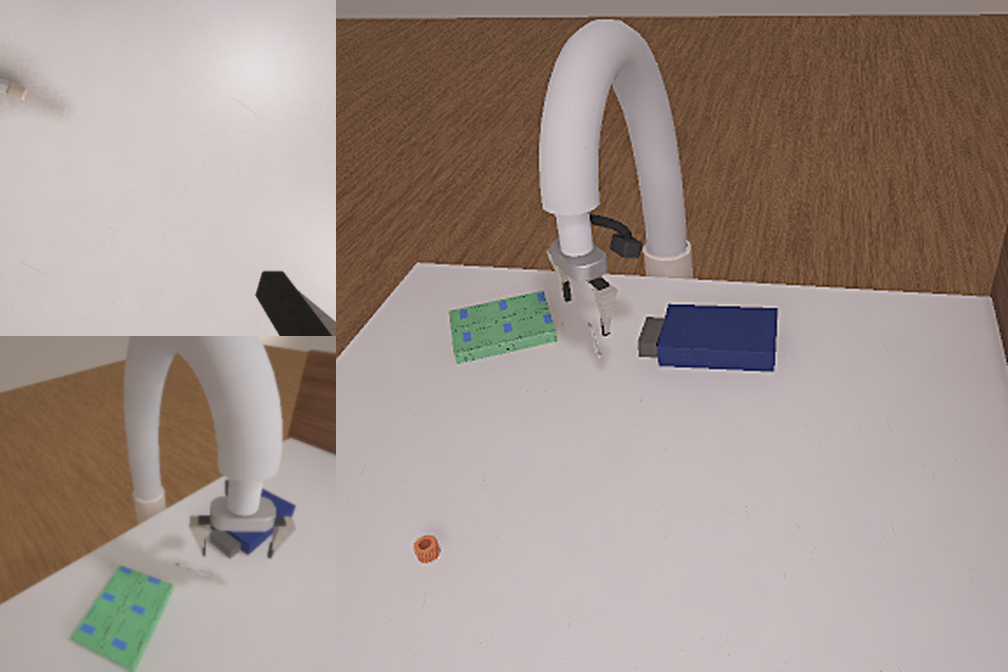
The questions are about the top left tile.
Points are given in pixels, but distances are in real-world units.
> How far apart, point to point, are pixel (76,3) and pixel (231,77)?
The distance is about 9.3 cm.
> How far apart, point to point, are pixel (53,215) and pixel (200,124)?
The distance is about 10.8 cm.
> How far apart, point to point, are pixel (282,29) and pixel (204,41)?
The distance is about 4.1 cm.
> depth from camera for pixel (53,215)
21.1 cm or so.
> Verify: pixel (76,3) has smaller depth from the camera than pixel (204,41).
Yep
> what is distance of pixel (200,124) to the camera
About 20.6 cm from the camera.
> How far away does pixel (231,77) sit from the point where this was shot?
19.8 cm.
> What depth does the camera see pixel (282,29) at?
19.2 cm.
